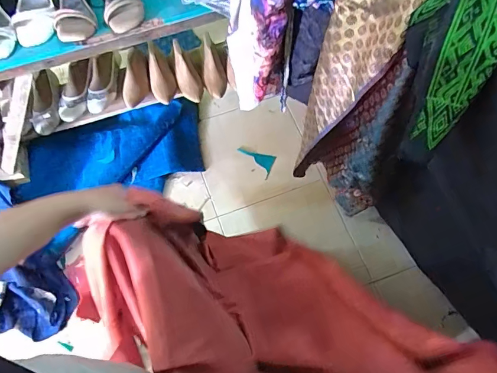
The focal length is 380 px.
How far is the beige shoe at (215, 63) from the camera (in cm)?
121.4
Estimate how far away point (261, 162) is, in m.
1.375
